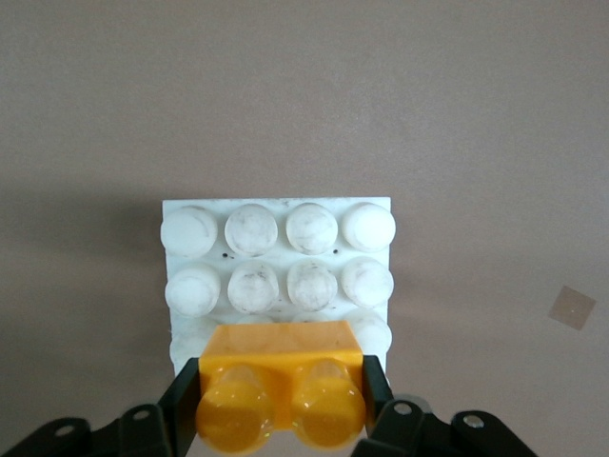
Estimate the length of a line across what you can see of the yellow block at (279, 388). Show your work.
Actual size ~ 4.4 cm
Opposite edges: (276, 324), (281, 428)
Size in pixels = sqrt((281 - 276)**2 + (428 - 324)**2) = 104 px
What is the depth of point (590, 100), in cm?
22.5
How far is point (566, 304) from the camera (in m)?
0.247
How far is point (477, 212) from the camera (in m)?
0.228
